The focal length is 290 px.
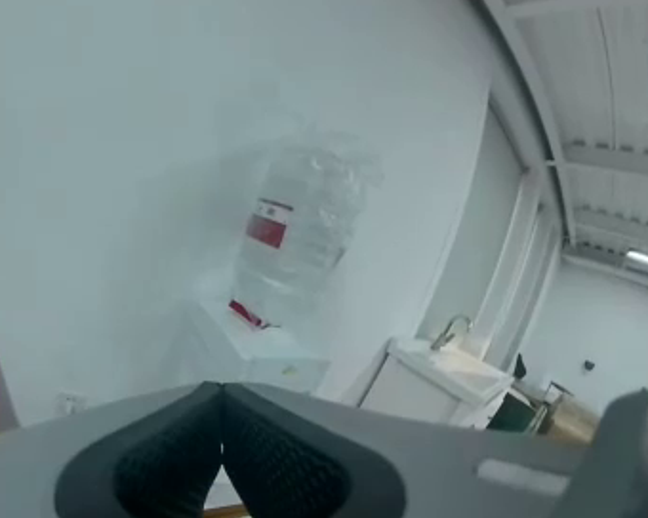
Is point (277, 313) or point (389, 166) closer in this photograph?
point (277, 313)

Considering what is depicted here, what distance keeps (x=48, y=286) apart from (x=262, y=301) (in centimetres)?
55.4

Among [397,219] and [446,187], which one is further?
[446,187]

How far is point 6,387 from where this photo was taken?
45.6 centimetres

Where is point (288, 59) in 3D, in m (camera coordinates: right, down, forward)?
(-0.070, -0.598, 0.768)

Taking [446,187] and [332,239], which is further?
[446,187]

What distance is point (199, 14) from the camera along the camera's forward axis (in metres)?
0.566

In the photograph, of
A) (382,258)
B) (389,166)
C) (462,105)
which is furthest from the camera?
(462,105)

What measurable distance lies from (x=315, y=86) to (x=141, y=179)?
61.3 cm

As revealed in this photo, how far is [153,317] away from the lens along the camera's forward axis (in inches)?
27.66

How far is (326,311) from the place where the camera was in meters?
1.131

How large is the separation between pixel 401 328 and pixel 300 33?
1.384 meters

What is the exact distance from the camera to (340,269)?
1114 millimetres

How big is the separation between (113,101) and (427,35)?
1373 millimetres

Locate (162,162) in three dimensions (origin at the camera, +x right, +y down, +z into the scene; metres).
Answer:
(-0.389, -0.246, 0.616)

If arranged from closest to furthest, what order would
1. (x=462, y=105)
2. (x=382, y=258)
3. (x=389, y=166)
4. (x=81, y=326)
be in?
(x=81, y=326)
(x=389, y=166)
(x=382, y=258)
(x=462, y=105)

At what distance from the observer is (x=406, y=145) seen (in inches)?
47.33

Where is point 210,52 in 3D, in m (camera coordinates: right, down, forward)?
(-0.262, -0.553, 0.616)

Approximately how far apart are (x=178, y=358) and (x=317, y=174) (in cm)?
66.5

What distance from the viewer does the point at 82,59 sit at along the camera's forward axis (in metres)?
0.419

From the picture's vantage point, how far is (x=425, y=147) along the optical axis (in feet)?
4.265

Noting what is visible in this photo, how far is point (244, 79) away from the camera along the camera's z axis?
0.697m

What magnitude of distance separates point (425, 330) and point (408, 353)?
739 mm
